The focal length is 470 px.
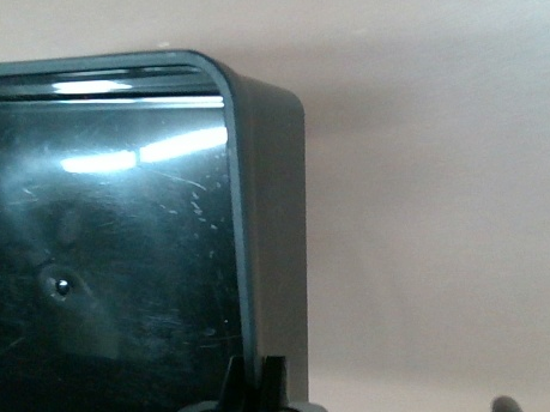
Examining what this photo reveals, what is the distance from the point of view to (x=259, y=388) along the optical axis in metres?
0.142

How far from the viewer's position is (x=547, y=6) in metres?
0.278

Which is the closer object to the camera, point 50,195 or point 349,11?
point 50,195

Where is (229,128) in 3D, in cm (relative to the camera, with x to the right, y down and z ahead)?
(-1.3, -2.1, 13.0)

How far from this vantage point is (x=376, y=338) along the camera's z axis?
0.372 meters

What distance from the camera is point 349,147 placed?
33.3 cm

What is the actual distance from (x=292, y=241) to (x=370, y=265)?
180mm

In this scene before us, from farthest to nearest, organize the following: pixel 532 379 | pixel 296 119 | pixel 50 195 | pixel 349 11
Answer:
1. pixel 532 379
2. pixel 349 11
3. pixel 50 195
4. pixel 296 119

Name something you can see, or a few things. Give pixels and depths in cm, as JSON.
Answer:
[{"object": "box wall", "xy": [270, 224], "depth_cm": 15.6}]

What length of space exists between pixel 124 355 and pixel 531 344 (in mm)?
292

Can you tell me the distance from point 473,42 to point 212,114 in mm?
184

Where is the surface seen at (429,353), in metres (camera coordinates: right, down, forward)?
(0.124, 0.119, 0.365)

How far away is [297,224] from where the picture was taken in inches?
7.85

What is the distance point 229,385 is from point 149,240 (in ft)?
0.410

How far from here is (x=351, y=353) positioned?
382 mm

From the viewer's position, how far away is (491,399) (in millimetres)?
363

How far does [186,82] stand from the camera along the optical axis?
174 millimetres

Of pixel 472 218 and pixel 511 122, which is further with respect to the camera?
pixel 472 218
